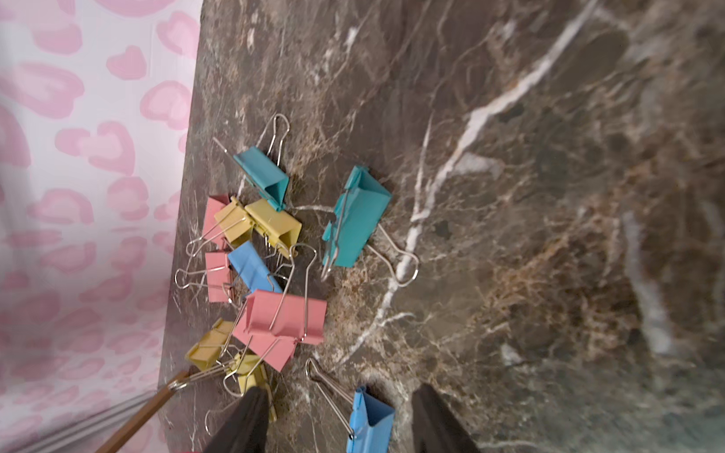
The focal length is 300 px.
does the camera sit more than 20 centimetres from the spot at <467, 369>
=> no
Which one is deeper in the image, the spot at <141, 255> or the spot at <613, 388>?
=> the spot at <141, 255>
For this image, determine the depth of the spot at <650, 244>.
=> 10.0 centimetres
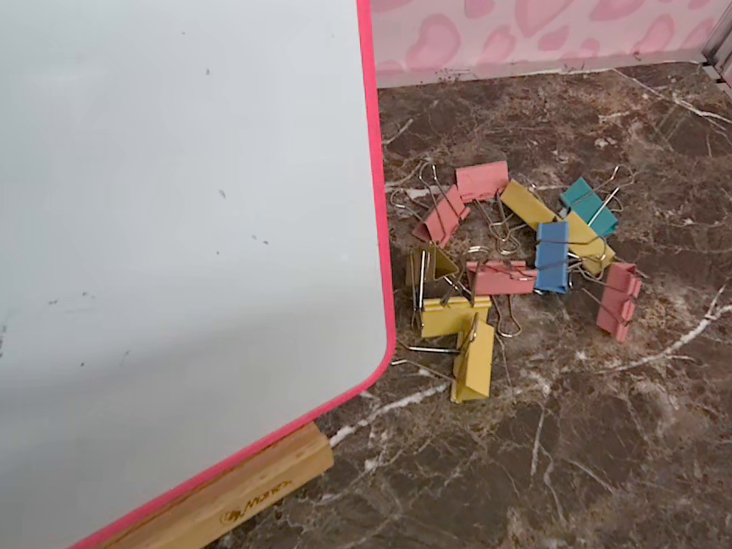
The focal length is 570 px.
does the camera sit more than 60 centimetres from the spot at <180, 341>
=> no
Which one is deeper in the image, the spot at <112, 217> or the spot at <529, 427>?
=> the spot at <529, 427>
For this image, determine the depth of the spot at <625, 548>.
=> 34.2 centimetres
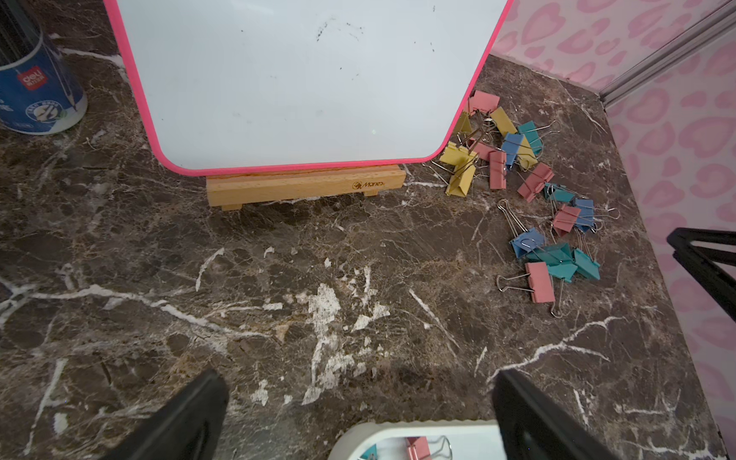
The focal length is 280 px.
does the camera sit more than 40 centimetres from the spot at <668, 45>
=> yes
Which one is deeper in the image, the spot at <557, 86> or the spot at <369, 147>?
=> the spot at <557, 86>
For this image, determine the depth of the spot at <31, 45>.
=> 19.0 centimetres
